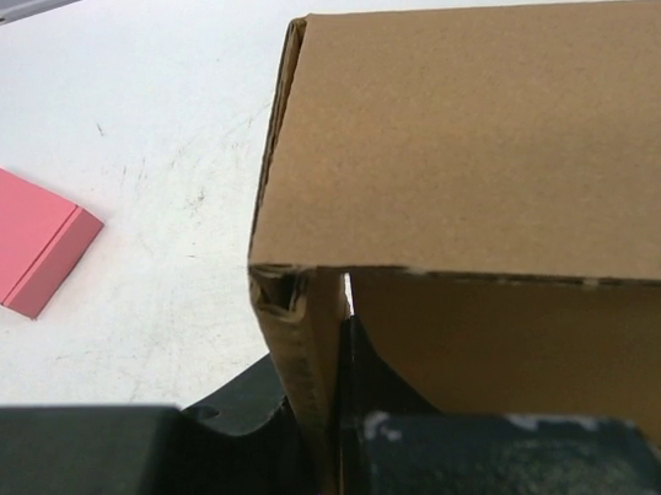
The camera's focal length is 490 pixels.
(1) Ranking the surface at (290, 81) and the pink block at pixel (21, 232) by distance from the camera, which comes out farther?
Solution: The pink block at pixel (21, 232)
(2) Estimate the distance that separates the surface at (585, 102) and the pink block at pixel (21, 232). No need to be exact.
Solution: 15in
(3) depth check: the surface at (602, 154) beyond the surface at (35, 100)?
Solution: No
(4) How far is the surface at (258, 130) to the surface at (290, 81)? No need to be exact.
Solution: 11in
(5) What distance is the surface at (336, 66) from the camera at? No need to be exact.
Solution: 3in
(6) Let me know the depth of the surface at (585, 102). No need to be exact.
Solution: 3in
